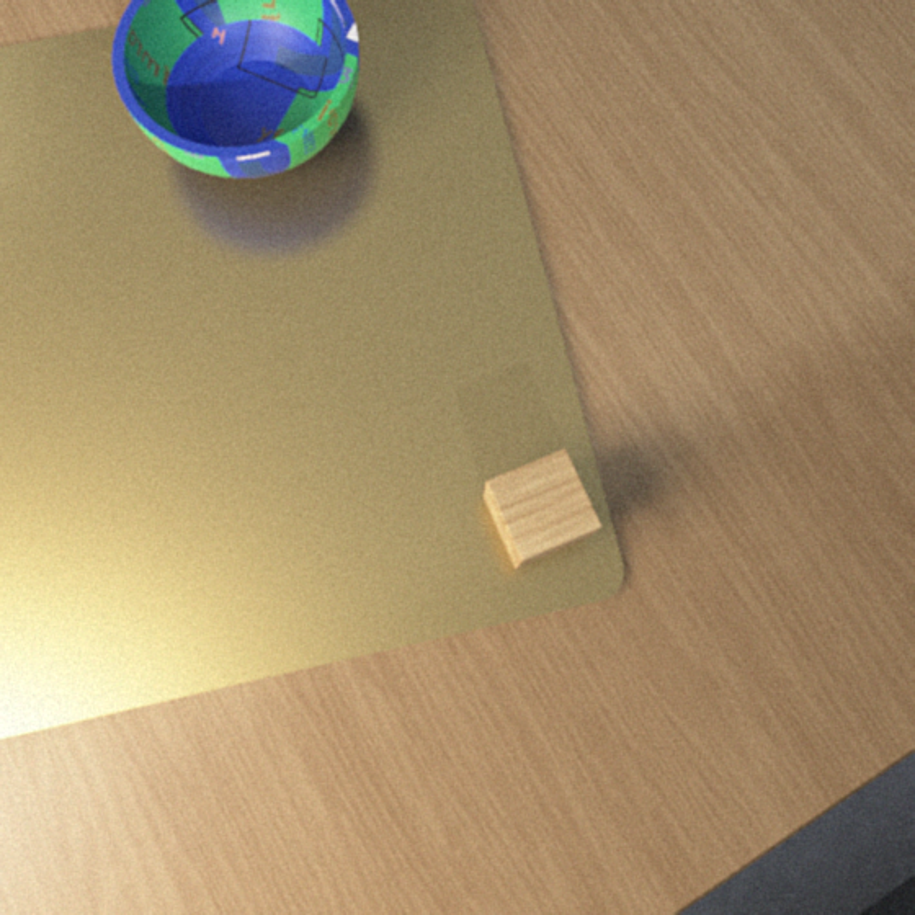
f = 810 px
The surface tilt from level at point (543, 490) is 0 deg.
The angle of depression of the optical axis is 77 deg.
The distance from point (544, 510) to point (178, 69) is 25 cm.
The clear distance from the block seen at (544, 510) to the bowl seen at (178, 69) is 15 cm.
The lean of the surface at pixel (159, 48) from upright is 25 deg.
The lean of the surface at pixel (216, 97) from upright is 90 deg.
